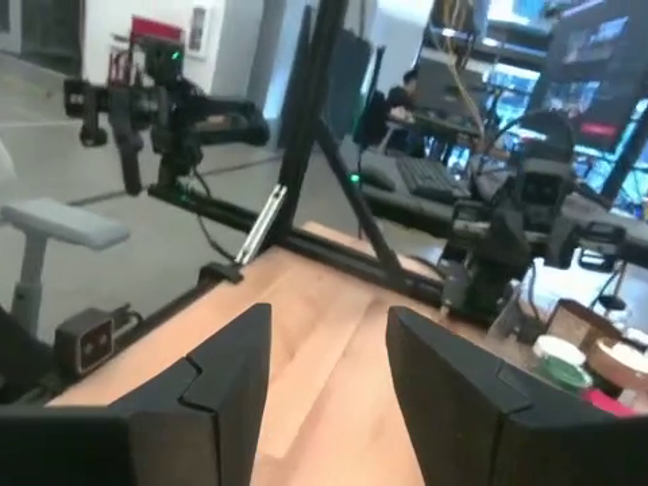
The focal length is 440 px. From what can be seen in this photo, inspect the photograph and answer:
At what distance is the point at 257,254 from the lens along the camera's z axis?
72.8 cm

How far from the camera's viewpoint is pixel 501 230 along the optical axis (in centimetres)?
52.0

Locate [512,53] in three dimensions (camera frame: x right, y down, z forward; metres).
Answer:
(1.823, -1.845, 4.369)

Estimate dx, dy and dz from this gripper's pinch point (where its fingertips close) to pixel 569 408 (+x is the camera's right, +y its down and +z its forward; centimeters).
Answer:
(2.9, 0.3, -4.8)

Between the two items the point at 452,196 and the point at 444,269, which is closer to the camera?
the point at 444,269

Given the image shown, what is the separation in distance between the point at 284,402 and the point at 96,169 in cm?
311.2

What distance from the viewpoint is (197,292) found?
0.578m

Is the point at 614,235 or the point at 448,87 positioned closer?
the point at 614,235

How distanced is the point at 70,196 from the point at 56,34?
337.1 cm

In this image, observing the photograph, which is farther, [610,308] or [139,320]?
[610,308]

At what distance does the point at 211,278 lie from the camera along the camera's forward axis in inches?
24.30

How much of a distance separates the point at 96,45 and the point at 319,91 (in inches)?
208.56

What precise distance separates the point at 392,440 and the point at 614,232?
0.338 meters

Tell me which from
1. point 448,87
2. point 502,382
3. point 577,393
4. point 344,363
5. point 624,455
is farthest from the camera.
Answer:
point 448,87

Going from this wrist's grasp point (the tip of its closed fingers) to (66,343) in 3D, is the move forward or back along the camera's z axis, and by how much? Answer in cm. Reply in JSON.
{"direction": "forward", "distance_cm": 25.7}

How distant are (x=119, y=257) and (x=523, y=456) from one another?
85.39 inches

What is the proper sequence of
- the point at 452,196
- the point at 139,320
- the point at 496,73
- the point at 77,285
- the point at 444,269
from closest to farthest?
the point at 139,320
the point at 444,269
the point at 452,196
the point at 77,285
the point at 496,73

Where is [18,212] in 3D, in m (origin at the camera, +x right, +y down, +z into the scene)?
(-0.556, -0.055, 0.759)

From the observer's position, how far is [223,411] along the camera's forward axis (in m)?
0.061

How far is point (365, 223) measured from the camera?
725mm

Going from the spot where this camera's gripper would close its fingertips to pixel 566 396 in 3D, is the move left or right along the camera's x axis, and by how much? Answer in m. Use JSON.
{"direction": "right", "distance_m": 0.031}

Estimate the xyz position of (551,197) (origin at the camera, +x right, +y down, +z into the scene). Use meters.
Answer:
(0.263, -0.053, 0.525)

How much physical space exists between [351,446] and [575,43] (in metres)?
1.255

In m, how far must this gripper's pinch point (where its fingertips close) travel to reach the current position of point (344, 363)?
0.433

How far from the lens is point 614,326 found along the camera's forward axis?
0.521 m

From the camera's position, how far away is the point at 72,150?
3.269m

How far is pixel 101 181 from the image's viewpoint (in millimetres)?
2876
